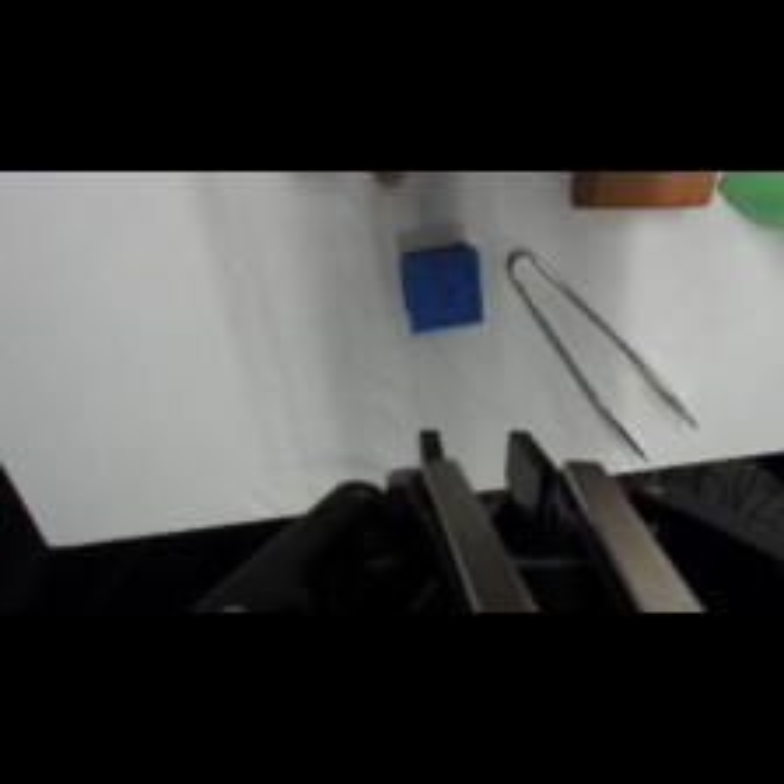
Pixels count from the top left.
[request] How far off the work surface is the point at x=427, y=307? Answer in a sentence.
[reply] It's 5.0 centimetres up.
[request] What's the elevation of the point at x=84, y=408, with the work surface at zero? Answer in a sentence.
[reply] Its height is 0.0 centimetres.
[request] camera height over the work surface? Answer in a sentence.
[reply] It's 37.5 centimetres up.
